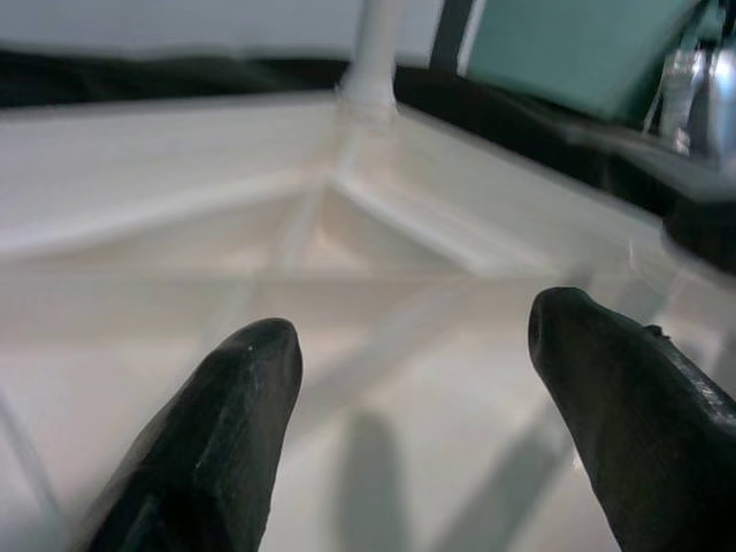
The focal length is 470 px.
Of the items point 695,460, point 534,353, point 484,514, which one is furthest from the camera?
point 484,514

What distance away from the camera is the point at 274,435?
0.084 m

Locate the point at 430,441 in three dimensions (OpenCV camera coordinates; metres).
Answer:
(0.020, 0.060, 0.167)

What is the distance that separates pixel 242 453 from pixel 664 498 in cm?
5.8

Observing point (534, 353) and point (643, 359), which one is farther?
point (534, 353)

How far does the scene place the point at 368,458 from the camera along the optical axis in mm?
159

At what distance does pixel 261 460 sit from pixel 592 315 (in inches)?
2.47

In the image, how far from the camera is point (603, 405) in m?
0.076

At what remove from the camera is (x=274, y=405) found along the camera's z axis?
8.3 centimetres

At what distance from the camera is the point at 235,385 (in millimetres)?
69

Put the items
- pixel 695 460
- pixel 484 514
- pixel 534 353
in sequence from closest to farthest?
1. pixel 695 460
2. pixel 534 353
3. pixel 484 514

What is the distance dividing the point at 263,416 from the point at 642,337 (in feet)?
0.205

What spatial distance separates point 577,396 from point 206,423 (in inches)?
2.48

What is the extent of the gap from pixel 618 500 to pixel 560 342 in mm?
29

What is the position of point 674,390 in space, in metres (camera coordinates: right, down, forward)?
(0.041, 0.016, 0.064)

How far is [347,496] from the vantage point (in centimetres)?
14.6

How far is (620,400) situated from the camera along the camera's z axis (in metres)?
0.071

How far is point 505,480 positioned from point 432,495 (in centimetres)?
2.7

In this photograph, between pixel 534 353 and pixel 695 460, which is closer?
pixel 695 460

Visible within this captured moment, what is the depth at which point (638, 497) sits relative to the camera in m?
0.067

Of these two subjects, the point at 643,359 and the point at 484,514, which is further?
the point at 484,514

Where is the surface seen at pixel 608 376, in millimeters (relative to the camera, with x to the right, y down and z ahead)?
(37, 16, 74)

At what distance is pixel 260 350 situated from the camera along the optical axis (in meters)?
0.080
